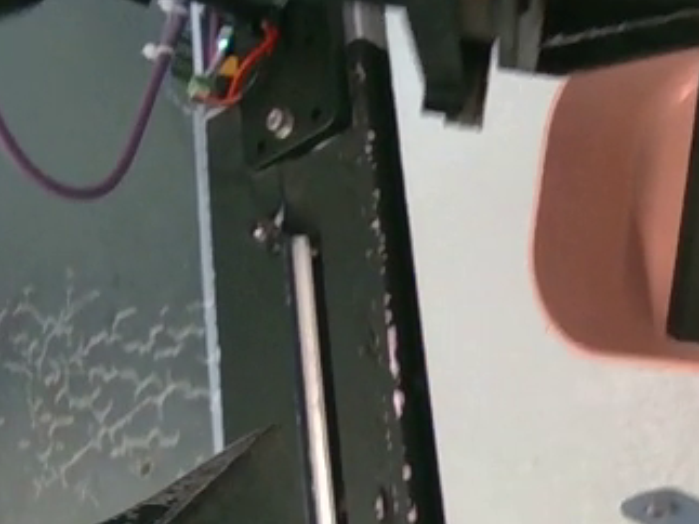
The depth of point [154, 310] is 21.4 inches.
Of the two, point [507, 496] and point [141, 421], the one nearest the camera is point [507, 496].
Of point [91, 473] and point [273, 388], nearest the camera position is point [273, 388].
From the viewpoint of this photo, point [293, 263] is 18.3 inches away.
Point [388, 263] sits 16.6 inches from the camera.
